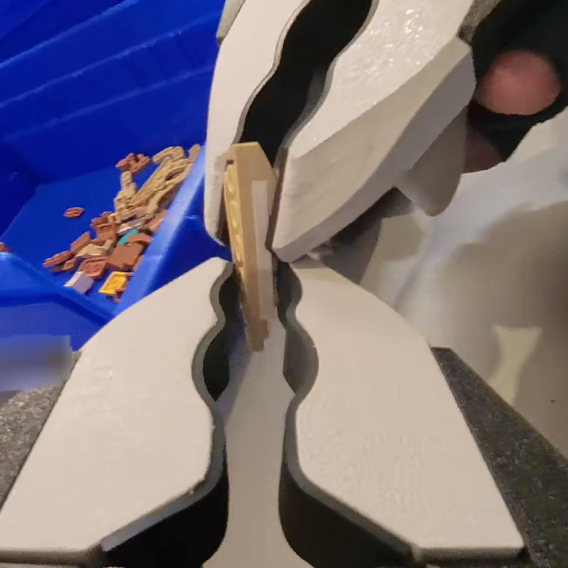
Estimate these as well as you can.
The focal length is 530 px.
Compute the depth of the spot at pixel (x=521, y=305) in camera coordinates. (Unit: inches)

Around 9.0 in.

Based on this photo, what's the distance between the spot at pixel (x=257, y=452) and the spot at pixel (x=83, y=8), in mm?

310 mm

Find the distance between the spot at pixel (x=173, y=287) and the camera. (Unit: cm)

Roughly 11.1 cm.

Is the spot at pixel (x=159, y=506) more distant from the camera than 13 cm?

no

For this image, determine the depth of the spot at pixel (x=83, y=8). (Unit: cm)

About 35.4 cm.

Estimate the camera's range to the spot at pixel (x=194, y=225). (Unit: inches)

The depth is 9.7 in.

